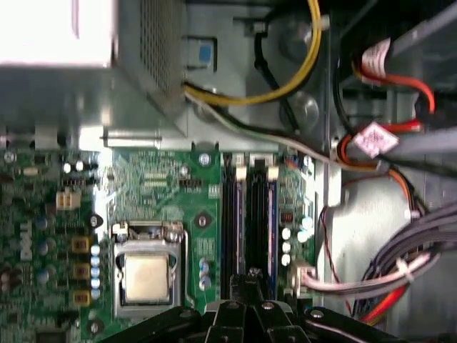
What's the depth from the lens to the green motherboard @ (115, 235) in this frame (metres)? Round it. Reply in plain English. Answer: Somewhere near 0.19 m.
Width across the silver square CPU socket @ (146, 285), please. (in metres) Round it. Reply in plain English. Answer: I'd estimate 0.03 m.
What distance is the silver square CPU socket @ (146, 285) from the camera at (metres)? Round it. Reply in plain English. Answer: About 0.19 m.
